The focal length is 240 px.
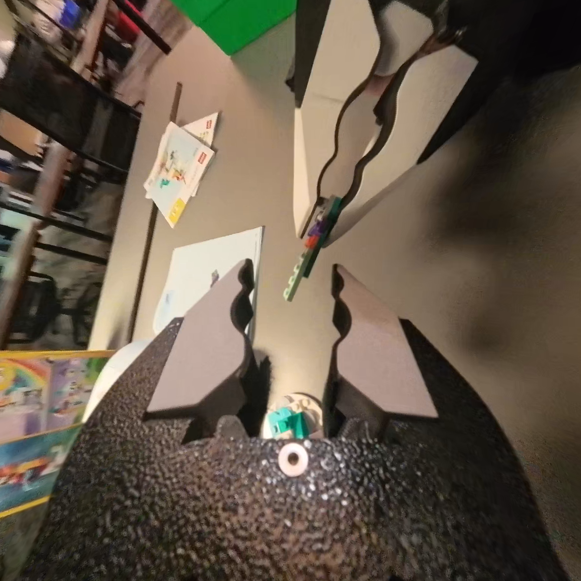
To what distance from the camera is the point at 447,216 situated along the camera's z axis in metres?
0.159

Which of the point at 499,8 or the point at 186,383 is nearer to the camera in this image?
the point at 186,383

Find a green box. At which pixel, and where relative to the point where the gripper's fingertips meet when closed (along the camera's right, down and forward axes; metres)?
(239, 18), offset (-0.067, -0.338, 0.165)

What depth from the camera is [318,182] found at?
0.127m

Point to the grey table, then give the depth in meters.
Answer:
(440, 283), 0.154 meters

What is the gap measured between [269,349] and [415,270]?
136mm

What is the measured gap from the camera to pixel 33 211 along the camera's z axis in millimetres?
1813

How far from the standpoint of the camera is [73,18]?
109.01 inches

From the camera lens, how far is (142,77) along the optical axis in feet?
10.754

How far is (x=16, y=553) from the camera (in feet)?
7.994

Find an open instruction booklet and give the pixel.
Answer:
(214, 276)

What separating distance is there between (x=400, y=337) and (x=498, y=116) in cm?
17.1

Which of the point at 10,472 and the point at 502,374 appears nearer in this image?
the point at 502,374

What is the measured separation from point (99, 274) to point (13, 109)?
1695 mm

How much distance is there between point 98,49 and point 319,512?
3.066 m

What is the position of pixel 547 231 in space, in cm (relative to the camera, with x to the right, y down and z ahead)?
(13.7, -3.1, 13.0)

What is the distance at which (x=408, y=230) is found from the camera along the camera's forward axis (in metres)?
0.172

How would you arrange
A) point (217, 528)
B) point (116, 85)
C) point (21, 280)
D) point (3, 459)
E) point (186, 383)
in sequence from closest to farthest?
point (217, 528)
point (186, 383)
point (3, 459)
point (21, 280)
point (116, 85)

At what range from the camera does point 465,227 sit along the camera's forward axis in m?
0.152

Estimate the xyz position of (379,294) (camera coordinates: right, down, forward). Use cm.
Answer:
(6.4, 0.3, 17.5)
